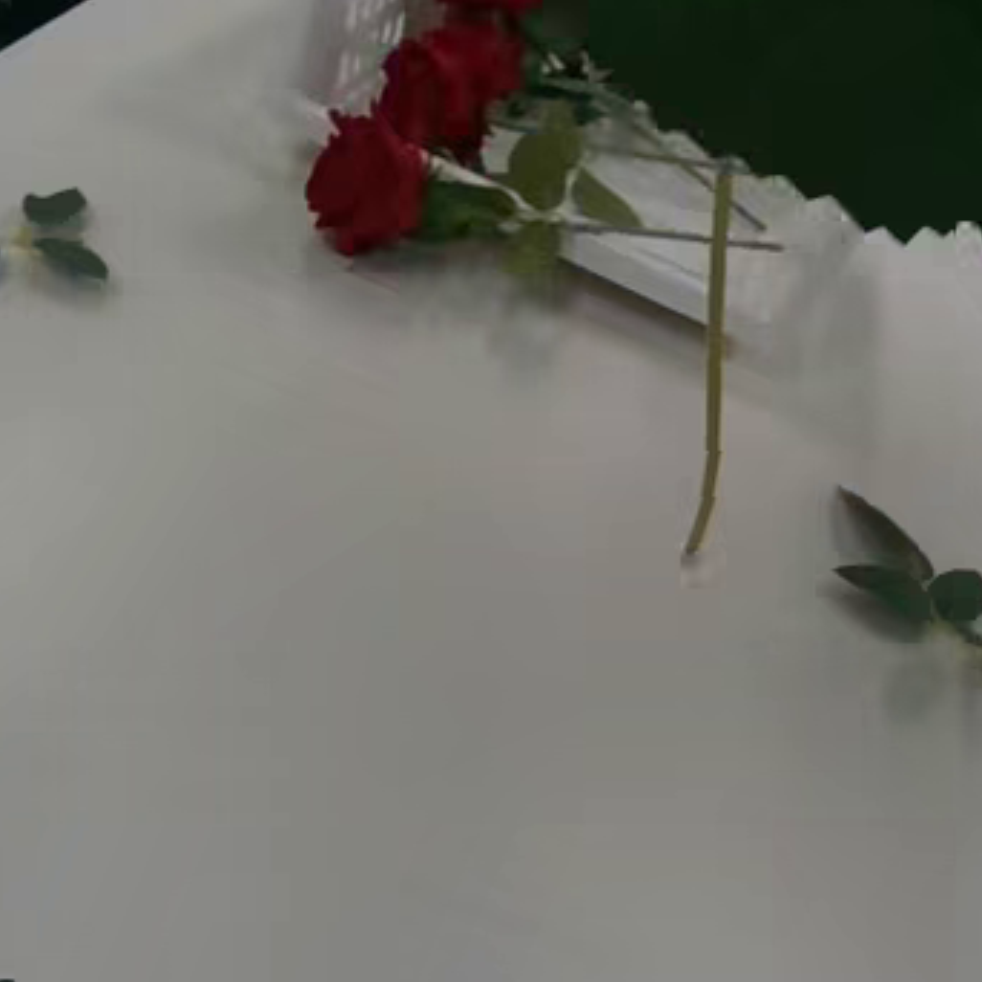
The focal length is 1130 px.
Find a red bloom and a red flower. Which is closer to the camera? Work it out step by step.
Red bloom: at (440, 90), depth ~ 69.2 cm
Red flower: at (363, 185), depth ~ 61.7 cm
Comparison: 61.7 < 69.2
Answer: red flower
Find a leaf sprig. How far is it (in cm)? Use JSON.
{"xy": [900, 575], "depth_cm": 58.3}
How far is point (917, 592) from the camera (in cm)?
58.1
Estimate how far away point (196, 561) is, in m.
0.453
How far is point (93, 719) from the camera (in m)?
0.389
